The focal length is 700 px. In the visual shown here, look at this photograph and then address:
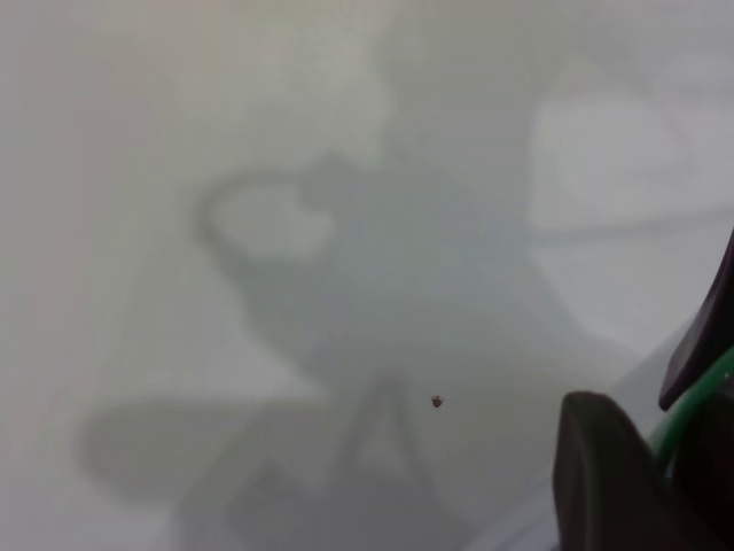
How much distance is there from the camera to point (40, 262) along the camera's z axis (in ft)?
0.865

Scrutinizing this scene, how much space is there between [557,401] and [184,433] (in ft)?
0.489

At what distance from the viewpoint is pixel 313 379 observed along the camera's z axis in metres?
0.273

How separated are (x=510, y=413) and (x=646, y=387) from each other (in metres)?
0.063

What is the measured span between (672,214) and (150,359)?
0.237 metres

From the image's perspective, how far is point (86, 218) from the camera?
271mm

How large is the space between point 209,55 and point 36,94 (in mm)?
70

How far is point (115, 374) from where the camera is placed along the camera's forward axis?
0.847 feet

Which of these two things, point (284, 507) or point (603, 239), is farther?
point (603, 239)

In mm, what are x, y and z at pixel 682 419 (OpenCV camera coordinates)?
(52, 23, 121)

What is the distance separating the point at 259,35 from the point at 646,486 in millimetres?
266

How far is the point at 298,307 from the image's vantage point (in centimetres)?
27.9

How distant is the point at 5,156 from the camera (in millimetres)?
270

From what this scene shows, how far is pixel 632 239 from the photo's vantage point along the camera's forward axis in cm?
31.9

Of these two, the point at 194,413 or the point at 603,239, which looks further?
the point at 603,239

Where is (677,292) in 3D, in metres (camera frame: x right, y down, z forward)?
(0.135, 0.004, 0.316)

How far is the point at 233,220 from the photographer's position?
28.2 centimetres

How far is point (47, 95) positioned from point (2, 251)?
2.58 inches

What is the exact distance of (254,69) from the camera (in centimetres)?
30.2

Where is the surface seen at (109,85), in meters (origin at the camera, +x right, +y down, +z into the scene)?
(-0.107, -0.080, 0.286)
